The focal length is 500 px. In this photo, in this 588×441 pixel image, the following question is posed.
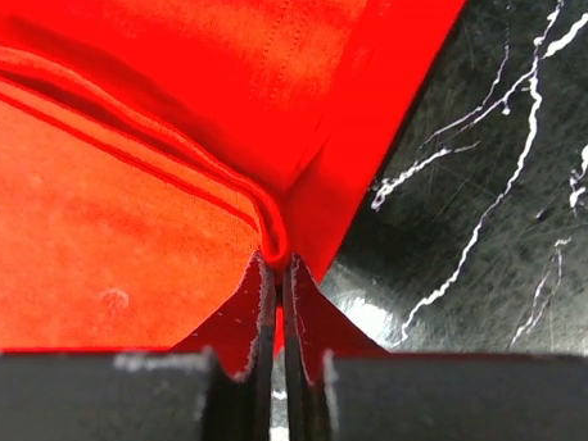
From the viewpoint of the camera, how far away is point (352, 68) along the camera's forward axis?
0.448 feet

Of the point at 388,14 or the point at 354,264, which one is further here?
the point at 354,264

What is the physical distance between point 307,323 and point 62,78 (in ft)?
0.40

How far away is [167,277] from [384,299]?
71 mm

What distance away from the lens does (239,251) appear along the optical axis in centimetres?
15.6

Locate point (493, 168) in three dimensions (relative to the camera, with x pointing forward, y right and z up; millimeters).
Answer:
(139, 55, 14)

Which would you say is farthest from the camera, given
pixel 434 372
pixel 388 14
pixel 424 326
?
pixel 424 326

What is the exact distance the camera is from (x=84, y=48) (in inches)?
6.29

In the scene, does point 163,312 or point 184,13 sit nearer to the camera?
point 184,13

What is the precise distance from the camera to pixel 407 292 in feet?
0.51

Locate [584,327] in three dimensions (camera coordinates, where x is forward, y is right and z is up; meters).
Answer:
(0.142, 0.081, -0.030)

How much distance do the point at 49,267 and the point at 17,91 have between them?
0.208 feet

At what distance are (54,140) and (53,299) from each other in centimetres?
6.0

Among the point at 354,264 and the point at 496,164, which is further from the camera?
the point at 354,264

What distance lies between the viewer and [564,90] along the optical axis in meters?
0.13

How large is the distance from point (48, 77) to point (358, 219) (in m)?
0.11

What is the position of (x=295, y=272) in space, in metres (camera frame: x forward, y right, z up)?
(0.126, 0.000, -0.013)

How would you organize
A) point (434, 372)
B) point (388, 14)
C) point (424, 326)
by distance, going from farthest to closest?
point (424, 326), point (388, 14), point (434, 372)

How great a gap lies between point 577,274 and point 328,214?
0.231 ft

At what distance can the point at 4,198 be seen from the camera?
0.598 feet

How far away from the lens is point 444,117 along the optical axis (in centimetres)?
14.0

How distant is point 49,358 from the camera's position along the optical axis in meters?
0.03

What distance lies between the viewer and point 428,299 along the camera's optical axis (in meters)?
0.15
